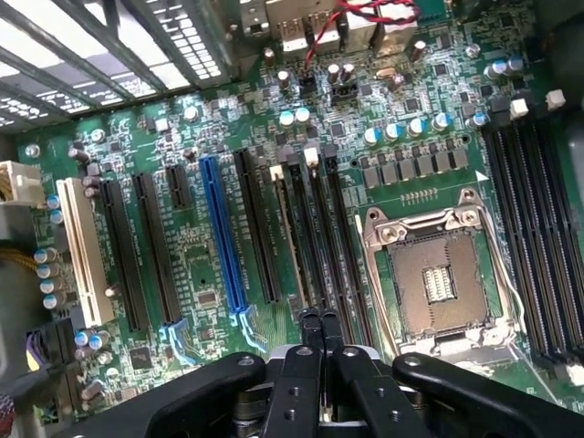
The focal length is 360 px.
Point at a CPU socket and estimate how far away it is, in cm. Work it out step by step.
Position in the image: (438, 275)
Endpoints: (425, 213), (453, 353)
Span in pixels = sqrt((453 - 425)^2 + (353 - 213)^2) = 143 px
Real span ≈ 8.1 cm
Depth = focal length * real span / span in pixels = 360 * 8.1 / 143 = 20.4 cm
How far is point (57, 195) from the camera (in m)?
0.212
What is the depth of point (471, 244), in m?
0.207
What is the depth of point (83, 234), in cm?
20.3
